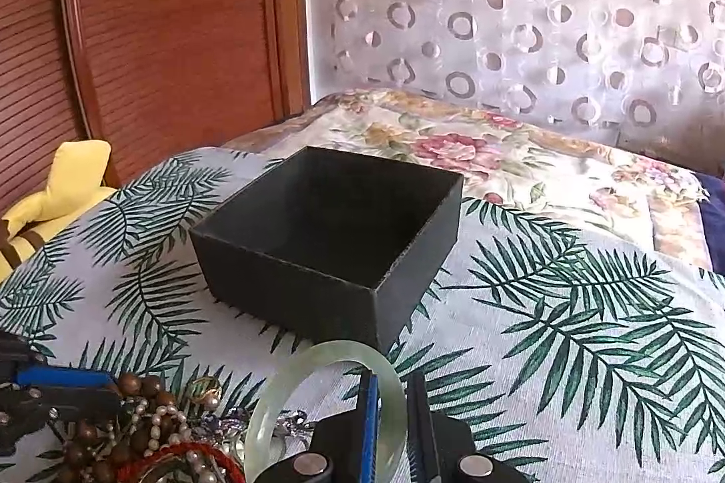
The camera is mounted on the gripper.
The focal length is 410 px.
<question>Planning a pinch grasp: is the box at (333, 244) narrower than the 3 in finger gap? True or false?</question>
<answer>false</answer>
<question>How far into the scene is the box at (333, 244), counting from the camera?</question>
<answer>0.298 m</answer>
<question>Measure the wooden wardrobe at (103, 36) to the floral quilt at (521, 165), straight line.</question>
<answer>1.131 m</answer>
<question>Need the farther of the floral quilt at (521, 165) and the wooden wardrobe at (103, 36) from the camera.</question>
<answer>the floral quilt</answer>
